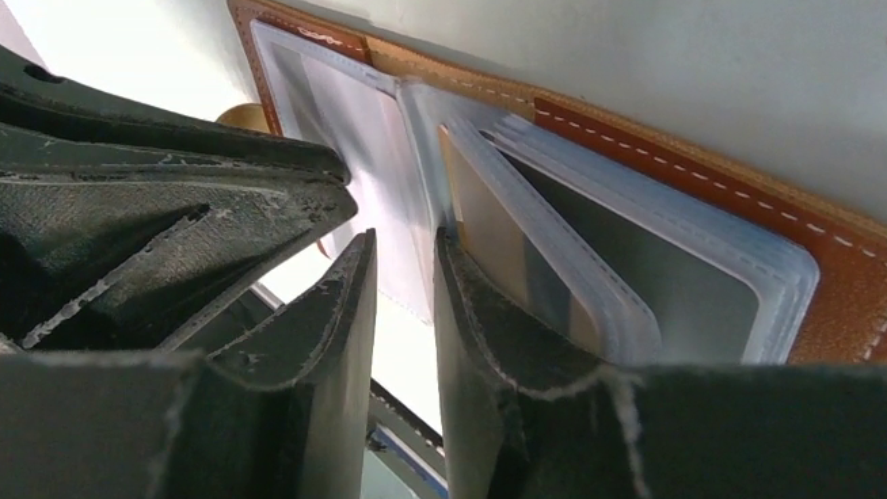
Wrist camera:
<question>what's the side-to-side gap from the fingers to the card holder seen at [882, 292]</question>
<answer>Taken left-right from the claw, the card holder seen at [882, 292] is located 5.8 cm to the right.</answer>
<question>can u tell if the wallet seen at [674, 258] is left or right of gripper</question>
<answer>From the hand's current position, the wallet seen at [674, 258] is to the right.</answer>
